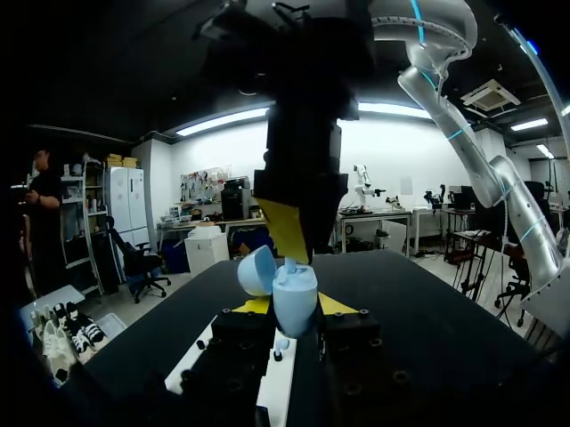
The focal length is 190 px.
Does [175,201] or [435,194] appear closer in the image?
[435,194]

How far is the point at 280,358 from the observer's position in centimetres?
19.9

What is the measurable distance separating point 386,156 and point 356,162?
596 mm

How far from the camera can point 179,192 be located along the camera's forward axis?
10.703 feet

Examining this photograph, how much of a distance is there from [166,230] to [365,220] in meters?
3.205

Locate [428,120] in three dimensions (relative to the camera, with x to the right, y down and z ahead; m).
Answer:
(2.702, -2.146, 2.744)

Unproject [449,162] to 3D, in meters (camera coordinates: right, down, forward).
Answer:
(3.083, -1.263, 2.759)

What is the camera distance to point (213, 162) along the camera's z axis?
10.365 feet

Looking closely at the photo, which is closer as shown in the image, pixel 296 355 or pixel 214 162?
pixel 296 355

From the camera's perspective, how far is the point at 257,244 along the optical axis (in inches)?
107.03

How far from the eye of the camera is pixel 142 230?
2.514 m

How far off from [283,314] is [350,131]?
341.0cm

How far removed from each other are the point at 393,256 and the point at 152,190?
376.7 centimetres

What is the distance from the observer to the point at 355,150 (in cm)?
293.6

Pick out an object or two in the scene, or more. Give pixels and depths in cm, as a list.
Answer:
- small pale earbud [290,266]: 11.1 cm
- light blue earbud case [294,302]: 10.1 cm

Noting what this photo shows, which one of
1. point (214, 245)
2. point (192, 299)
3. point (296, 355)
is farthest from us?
point (214, 245)

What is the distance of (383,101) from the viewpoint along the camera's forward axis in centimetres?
246.0

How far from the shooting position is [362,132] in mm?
2902
